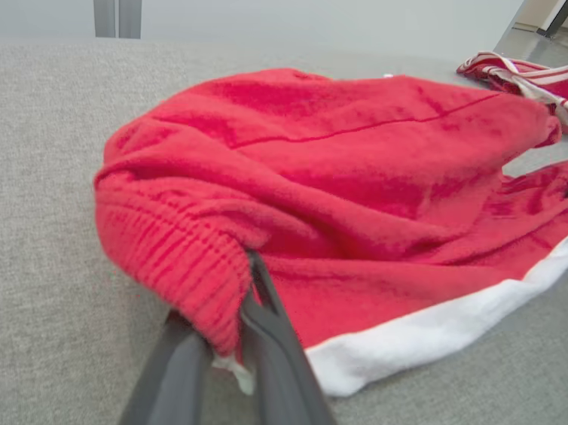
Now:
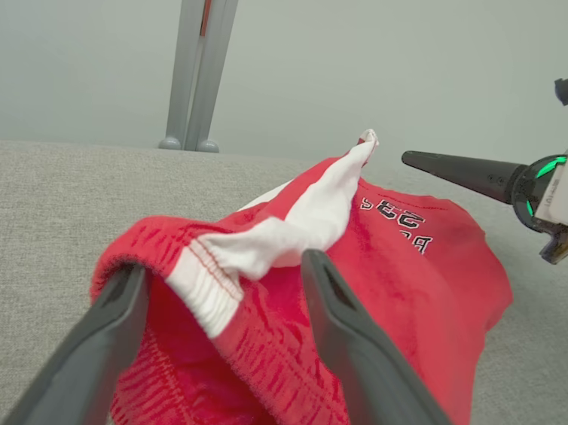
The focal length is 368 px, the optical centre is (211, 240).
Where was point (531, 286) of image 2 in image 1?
hidden
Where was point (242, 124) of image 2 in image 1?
[171, 33]
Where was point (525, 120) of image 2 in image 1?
[450, 14]
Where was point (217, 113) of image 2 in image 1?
[144, 23]
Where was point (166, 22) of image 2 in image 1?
out of view
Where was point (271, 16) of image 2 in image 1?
out of view
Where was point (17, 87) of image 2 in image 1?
out of view
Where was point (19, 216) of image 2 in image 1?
out of view
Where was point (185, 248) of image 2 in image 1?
moved
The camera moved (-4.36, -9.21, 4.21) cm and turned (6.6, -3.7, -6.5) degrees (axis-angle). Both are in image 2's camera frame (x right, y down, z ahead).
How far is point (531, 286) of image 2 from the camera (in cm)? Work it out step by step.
Same point in image 1: hidden, so can't triangulate
Depth by eye ≈ 28.0 cm
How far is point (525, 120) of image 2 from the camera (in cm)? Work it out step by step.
Same point in image 1: (450, 14)
Lens distortion: too large to triangulate
Depth by eye ≈ 79.6 cm
